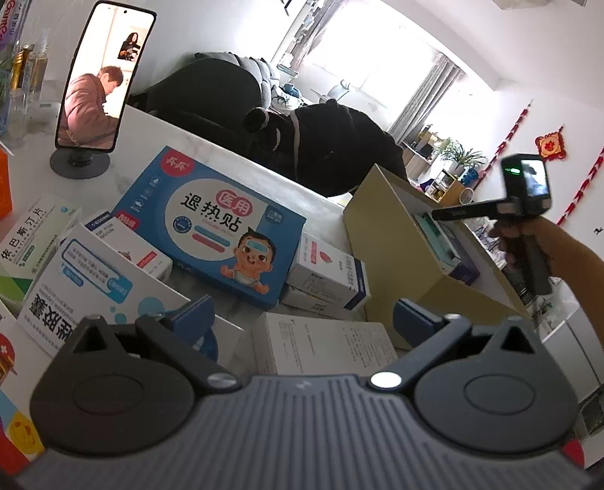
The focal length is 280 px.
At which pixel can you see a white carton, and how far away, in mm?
(332, 271), 272 mm

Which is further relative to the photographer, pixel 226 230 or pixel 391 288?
pixel 391 288

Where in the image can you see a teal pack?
(434, 241)

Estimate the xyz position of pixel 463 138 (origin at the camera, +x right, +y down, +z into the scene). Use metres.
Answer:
(2.279, -1.357, 3.383)

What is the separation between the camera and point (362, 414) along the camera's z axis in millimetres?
48

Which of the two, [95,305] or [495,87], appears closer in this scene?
[95,305]

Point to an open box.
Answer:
(381, 241)

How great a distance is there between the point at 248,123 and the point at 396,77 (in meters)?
4.092

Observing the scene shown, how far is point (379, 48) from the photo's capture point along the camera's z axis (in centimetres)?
365.3

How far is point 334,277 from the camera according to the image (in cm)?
26.6

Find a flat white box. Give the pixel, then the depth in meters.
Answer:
(325, 347), 0.217 meters

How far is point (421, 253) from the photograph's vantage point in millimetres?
277

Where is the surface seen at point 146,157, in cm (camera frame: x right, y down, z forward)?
(-22.0, -10.6, 33.9)

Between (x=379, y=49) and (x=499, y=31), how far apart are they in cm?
218.3

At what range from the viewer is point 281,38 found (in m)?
2.965

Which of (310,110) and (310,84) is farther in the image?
(310,84)

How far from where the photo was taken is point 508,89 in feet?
8.809

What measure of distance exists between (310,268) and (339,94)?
4.359 meters

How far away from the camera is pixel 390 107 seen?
4.222m

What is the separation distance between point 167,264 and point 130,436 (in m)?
0.179

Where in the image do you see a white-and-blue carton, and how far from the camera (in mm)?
(106, 294), 131 mm

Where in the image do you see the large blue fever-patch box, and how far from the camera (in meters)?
(211, 222), 0.248 meters

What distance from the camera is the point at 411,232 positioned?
30.6 cm
